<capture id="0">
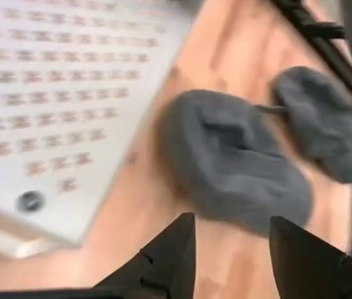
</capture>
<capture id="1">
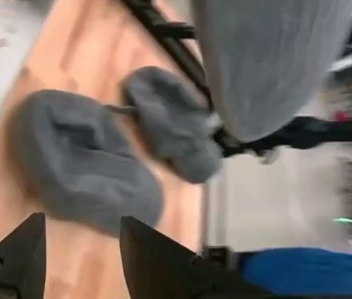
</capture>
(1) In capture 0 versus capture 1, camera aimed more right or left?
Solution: left
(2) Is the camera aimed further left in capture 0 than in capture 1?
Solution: yes
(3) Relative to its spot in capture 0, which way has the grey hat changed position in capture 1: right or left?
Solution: left
